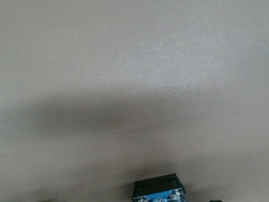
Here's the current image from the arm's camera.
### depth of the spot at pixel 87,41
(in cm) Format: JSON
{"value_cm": 17.4}

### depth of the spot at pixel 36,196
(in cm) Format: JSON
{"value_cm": 18.0}

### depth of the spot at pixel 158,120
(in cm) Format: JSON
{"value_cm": 17.5}

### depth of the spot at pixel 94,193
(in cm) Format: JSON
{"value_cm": 17.9}

